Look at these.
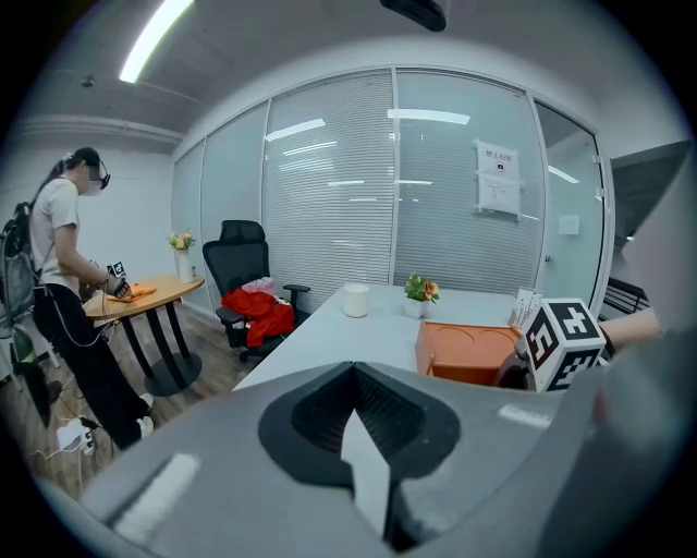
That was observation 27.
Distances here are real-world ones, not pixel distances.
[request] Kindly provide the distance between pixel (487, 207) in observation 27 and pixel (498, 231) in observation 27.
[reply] Roughly 17.0 cm
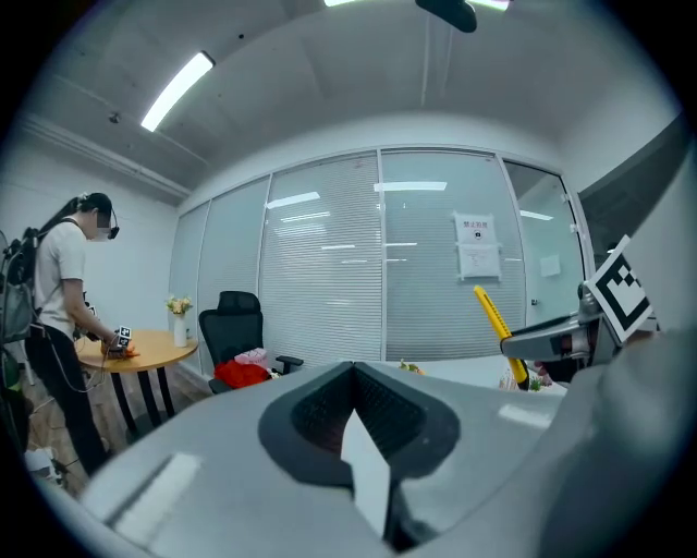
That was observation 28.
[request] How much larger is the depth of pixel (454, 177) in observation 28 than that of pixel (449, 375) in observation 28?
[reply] Roughly 41.3 cm
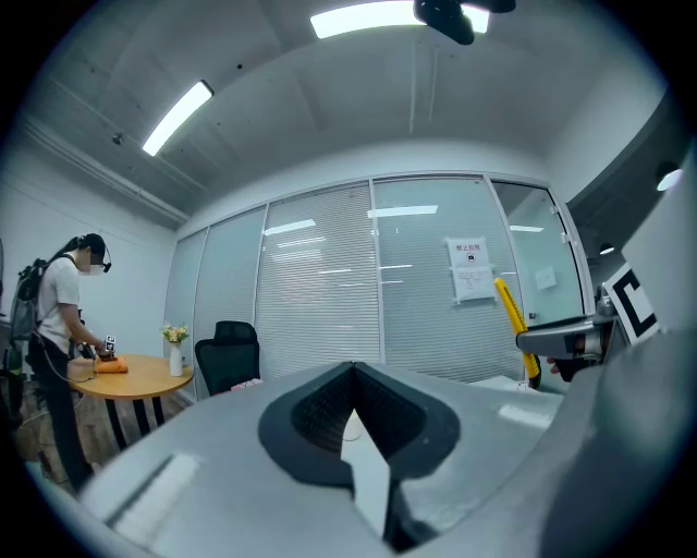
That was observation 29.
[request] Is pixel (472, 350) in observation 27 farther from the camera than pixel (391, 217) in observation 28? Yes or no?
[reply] No
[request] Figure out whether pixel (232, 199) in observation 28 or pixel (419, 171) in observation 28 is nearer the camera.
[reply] Pixel (419, 171) in observation 28
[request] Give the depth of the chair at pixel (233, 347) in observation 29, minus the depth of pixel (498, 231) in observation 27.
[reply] 17.3 cm
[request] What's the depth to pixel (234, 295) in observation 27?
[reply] Roughly 90.1 cm
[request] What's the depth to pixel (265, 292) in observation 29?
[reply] Roughly 132.8 cm
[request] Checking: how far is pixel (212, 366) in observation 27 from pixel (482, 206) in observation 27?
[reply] Roughly 233.4 cm
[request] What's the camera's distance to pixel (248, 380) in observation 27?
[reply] Roughly 25.4 cm
